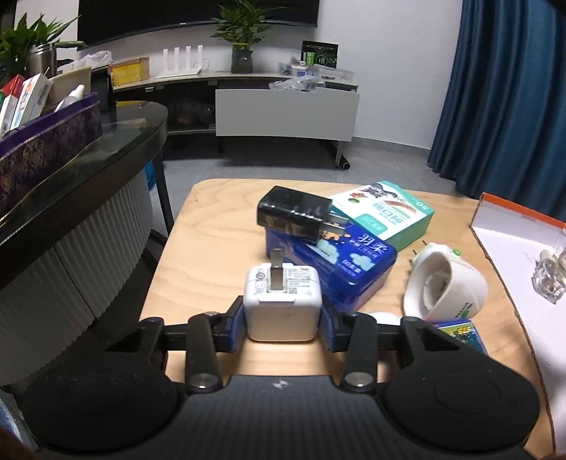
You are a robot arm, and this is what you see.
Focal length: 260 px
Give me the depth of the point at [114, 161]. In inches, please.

Around 9.0 inches.

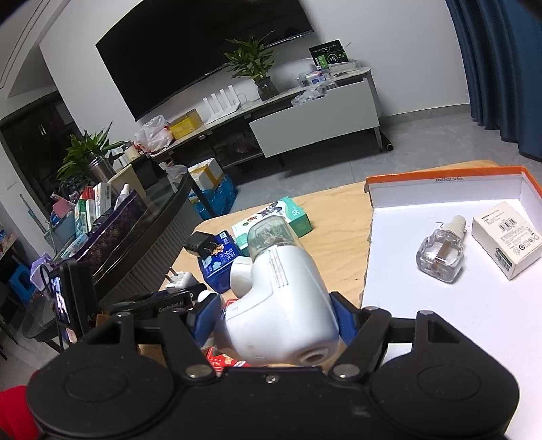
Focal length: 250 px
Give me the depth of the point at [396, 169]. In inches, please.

Around 42.2 inches.

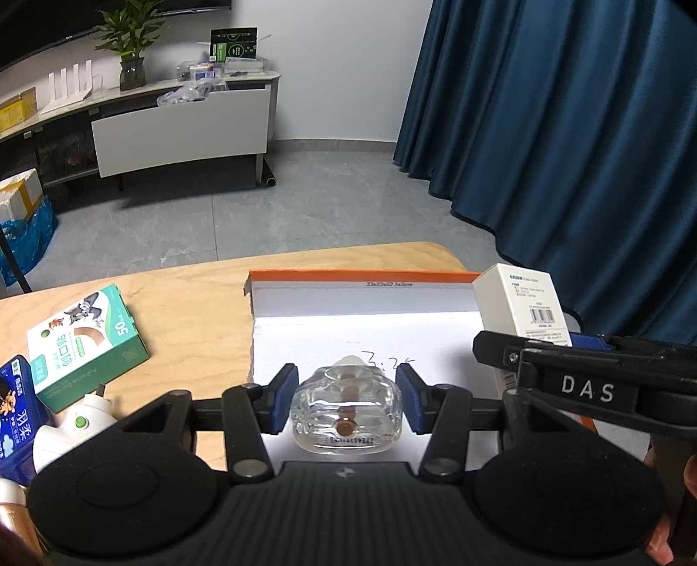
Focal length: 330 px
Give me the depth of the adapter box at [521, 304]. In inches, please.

Around 6.6 inches.

